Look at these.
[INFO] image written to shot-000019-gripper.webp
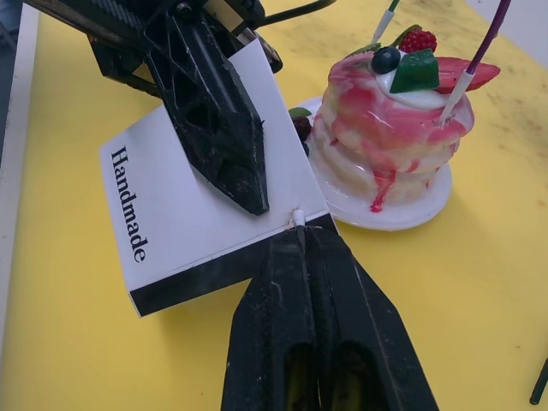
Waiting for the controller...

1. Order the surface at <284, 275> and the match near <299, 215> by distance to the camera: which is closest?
surface at <284, 275>
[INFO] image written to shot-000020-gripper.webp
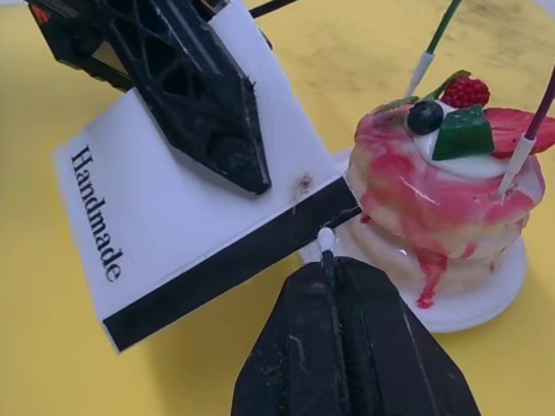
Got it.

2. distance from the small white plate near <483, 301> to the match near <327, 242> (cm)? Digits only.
13.2
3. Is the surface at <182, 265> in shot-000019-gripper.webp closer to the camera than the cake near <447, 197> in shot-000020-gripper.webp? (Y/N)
Y
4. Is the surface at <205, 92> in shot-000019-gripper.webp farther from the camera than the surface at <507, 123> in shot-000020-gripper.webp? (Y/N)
N
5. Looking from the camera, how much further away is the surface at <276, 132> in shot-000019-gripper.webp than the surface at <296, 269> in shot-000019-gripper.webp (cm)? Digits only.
3.8
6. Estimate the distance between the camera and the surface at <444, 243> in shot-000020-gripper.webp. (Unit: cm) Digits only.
18.4
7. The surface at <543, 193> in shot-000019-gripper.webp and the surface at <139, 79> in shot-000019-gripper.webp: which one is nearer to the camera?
surface at <139, 79> in shot-000019-gripper.webp
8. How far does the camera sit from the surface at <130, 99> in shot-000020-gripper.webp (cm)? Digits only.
15.2
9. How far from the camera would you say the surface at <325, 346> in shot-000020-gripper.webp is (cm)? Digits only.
6.7
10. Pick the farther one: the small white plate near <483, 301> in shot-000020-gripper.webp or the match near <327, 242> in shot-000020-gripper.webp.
small white plate
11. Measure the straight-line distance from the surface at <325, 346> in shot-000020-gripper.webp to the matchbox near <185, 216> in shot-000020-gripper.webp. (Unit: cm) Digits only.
7.5
